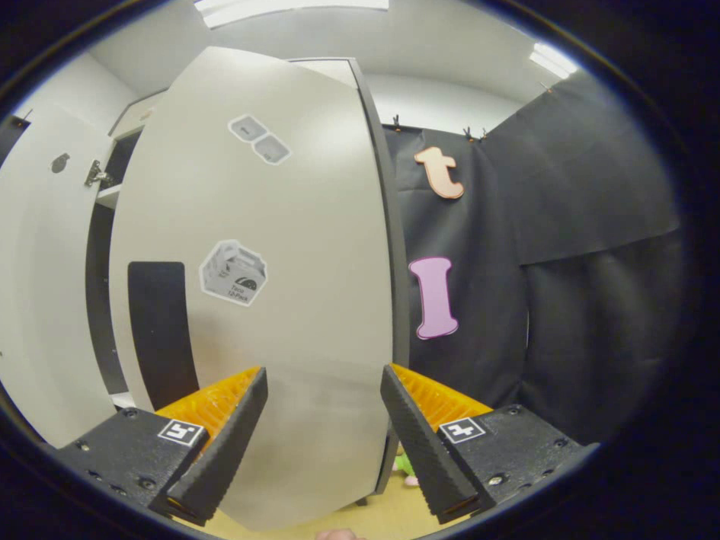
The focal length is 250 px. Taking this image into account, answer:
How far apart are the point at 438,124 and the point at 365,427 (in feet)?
4.58

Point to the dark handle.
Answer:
[158, 330]

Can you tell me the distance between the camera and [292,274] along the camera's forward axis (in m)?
0.23

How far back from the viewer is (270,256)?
0.729 ft

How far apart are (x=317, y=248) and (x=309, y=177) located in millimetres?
91

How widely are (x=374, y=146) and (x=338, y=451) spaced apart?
452 millimetres

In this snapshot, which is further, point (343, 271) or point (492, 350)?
point (492, 350)

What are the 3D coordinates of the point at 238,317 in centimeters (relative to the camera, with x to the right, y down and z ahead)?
(-11.2, 5.0, 20.4)

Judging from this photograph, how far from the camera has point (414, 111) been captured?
1020 millimetres

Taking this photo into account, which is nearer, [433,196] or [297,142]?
[297,142]

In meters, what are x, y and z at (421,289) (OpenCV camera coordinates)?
(0.207, 0.073, 0.792)

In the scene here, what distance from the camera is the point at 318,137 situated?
255 mm

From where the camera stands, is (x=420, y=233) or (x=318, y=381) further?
(x=420, y=233)

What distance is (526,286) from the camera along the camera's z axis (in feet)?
2.83

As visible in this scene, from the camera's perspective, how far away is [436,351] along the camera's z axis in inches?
31.38

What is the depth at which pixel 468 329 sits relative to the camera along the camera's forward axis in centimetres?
82.3

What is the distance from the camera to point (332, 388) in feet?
0.77

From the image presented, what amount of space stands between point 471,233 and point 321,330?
83.0cm
